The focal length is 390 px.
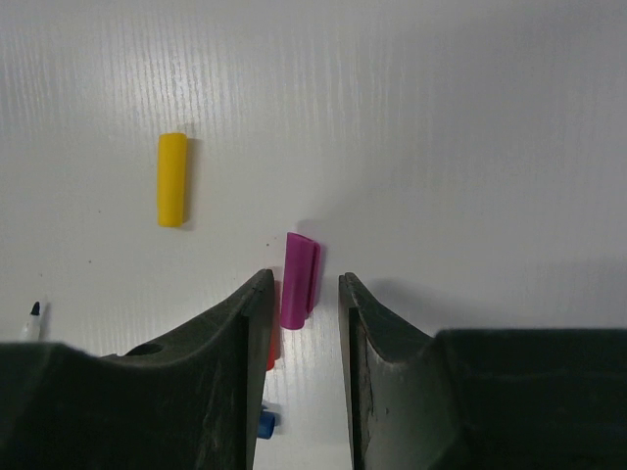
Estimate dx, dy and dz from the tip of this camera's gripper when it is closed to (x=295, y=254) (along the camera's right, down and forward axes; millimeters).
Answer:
(-8, -8, 14)

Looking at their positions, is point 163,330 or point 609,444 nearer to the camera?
point 609,444

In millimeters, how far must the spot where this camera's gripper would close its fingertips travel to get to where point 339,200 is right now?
36

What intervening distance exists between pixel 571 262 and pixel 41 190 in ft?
0.81

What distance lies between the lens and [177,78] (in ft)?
0.56

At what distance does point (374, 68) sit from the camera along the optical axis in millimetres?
155

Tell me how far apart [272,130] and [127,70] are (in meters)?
0.07

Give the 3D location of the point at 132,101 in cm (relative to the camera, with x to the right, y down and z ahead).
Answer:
(-8.7, -6.0, 17.6)

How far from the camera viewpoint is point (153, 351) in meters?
0.07

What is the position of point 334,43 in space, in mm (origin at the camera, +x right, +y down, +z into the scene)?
(6, -77, 157)

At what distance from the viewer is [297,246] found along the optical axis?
16.3 cm

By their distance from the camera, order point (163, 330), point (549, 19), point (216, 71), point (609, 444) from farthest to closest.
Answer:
point (163, 330)
point (216, 71)
point (549, 19)
point (609, 444)

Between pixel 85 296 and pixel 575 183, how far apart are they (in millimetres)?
230

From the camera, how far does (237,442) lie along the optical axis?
0.09 meters

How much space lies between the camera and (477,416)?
30 millimetres

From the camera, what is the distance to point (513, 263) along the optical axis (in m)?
0.16

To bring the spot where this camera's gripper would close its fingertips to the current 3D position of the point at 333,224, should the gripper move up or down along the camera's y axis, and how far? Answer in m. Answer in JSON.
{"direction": "up", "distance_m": 0.020}

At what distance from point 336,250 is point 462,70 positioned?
8.8cm

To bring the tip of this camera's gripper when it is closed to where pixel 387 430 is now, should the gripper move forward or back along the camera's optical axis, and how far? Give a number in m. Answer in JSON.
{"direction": "back", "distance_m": 0.093}

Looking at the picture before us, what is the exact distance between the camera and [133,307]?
0.626 feet

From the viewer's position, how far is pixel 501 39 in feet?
0.48

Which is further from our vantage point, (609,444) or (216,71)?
(216,71)

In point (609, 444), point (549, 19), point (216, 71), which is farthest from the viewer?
point (216, 71)

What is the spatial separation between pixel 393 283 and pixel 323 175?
0.181 ft

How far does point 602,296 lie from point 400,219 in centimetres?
8.5

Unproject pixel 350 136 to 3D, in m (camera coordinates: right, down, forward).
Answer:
(0.012, -0.040, 0.161)
